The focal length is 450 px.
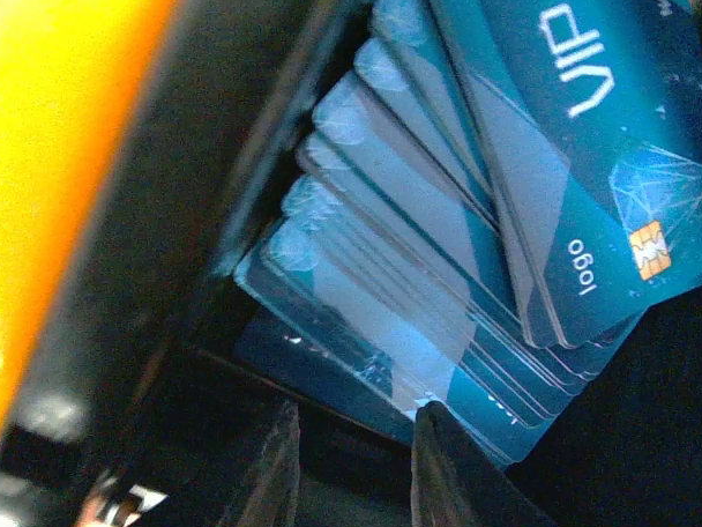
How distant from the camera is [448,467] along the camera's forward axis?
0.067m

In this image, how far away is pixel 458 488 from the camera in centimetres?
6.1

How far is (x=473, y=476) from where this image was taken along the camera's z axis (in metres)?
0.062

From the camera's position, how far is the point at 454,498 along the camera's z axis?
6.4 cm

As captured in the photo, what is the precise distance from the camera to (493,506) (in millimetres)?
56

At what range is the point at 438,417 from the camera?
0.083 m

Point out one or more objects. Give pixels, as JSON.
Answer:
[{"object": "credit cards", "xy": [447, 244]}]
